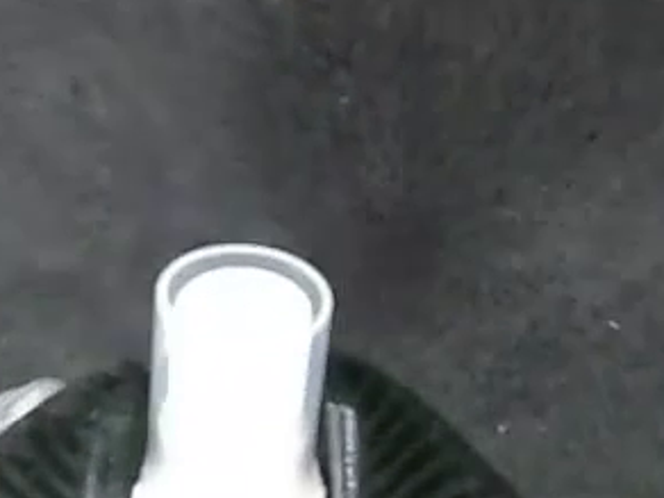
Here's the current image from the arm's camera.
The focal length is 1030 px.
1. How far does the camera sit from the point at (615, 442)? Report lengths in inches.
6.1 in
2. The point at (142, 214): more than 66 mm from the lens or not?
yes
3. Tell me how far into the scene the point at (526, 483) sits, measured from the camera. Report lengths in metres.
0.159 m
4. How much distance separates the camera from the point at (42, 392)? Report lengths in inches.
5.8 in
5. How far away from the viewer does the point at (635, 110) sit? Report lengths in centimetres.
12.8 cm
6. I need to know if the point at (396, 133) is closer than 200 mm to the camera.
yes
